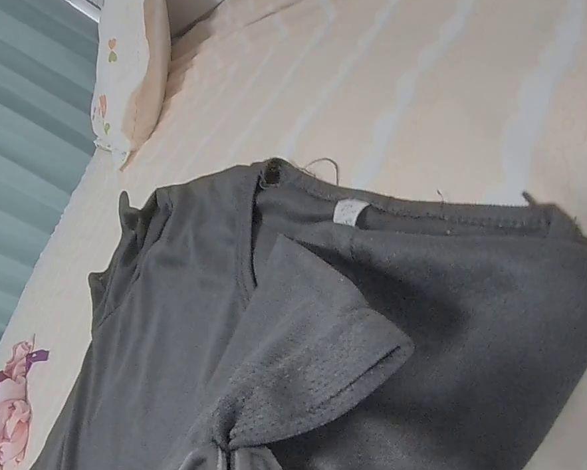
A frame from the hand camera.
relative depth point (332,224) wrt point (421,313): 4.7 centimetres
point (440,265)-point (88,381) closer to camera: point (440,265)
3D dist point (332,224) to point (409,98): 8.9 centimetres
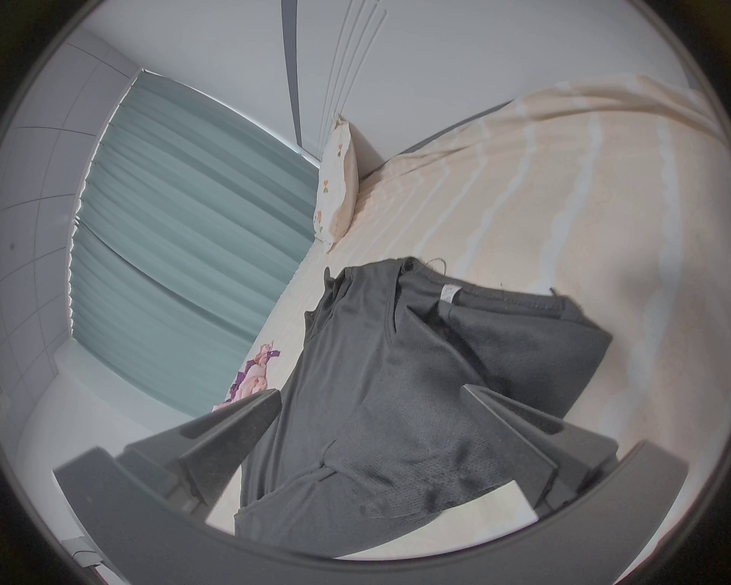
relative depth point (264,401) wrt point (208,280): -133.0 centimetres
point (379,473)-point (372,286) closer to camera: point (379,473)
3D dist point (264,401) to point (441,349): 11.6 centimetres
